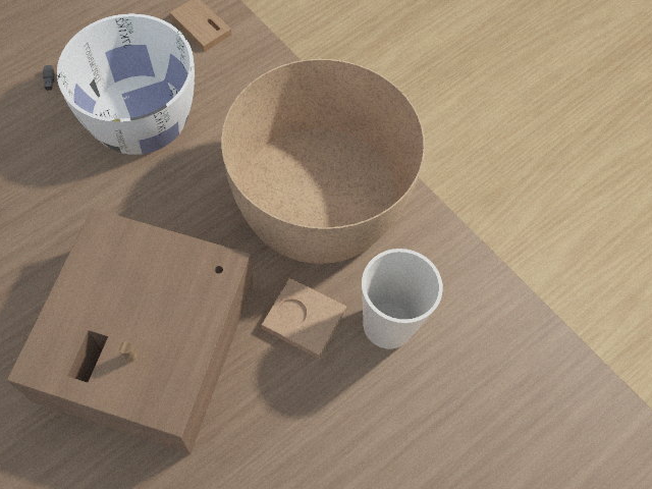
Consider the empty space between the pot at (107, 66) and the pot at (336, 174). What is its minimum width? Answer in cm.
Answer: 6.0 centimeters
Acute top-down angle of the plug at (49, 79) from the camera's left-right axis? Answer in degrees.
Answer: 82°
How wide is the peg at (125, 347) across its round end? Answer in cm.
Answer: 1.1 centimeters
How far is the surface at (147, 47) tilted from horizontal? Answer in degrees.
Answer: 79°
